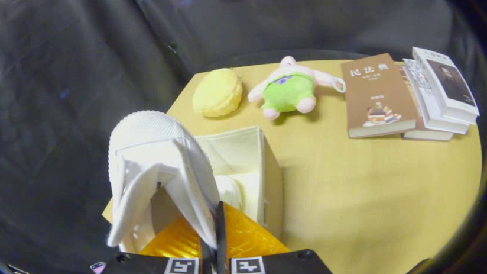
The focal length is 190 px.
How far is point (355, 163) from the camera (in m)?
0.316
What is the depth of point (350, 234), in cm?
23.1
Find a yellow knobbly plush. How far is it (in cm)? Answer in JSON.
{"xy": [217, 98], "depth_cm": 53.5}
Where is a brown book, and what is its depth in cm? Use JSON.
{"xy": [372, 79], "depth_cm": 35.3}
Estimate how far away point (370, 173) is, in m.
0.285
